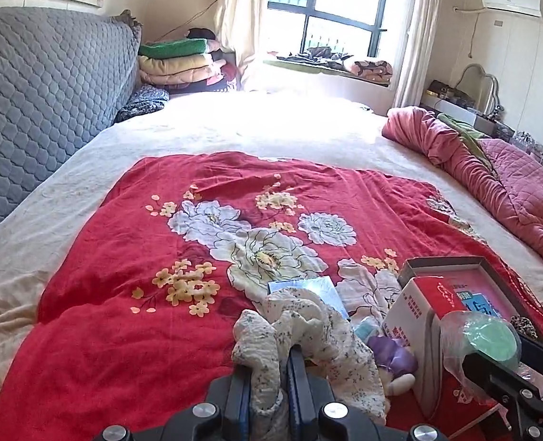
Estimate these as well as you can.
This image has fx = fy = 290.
Prompt: What's the depth of the red floral bedspread at pixel (122,288) in this frame? Report lengths in inches.
Response: 13.7

Prompt: What's the depth of the large scrunchie at pixel (312,331) in this frame? Report lengths in inches.
Response: 4.4

Prompt: What's the depth of the surface at (498,315) in this frame? Report lengths in inches.
Response: 15.0

Prompt: What's the depth of the surface at (381,341) in this frame? Report lengths in inches.
Response: 10.7

Prompt: What's the depth of the surface at (464,421) in this frame? Report lengths in inches.
Response: 7.2

Prompt: What's the depth of the surface at (153,151) in this frame? Report lengths in inches.
Response: 30.6

Prompt: For this image, determine the depth of the surface at (310,55). Report lengths in inches.
Response: 120.3

